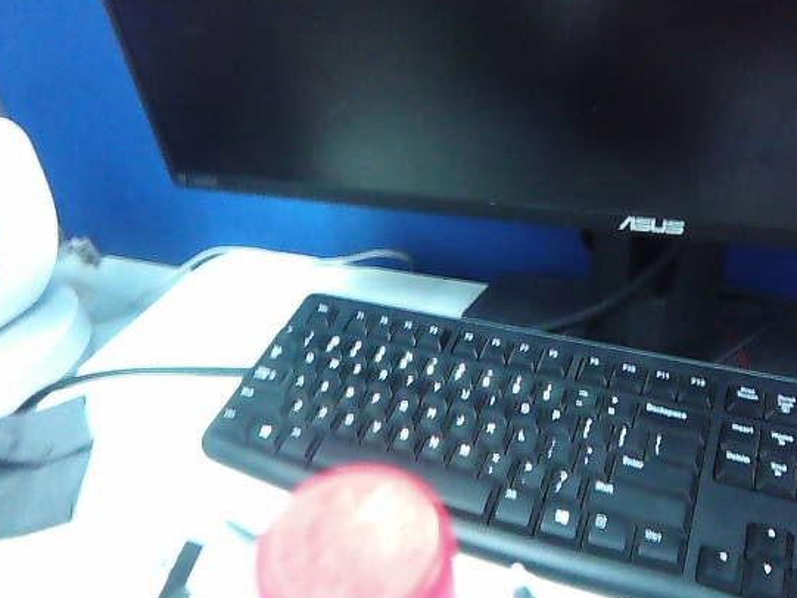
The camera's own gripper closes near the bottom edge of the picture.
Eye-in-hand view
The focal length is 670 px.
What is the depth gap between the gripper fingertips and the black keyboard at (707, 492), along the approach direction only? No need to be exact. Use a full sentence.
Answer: The forward distance from the fingertips along the gripper's axis to the black keyboard at (707, 492) is 19 cm.
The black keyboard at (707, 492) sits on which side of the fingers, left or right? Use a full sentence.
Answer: To grasp the black keyboard at (707, 492), the jaws have to slide right.
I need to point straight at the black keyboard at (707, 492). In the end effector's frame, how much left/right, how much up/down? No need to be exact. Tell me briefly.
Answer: Move the gripper 15 cm right and 17 cm down.
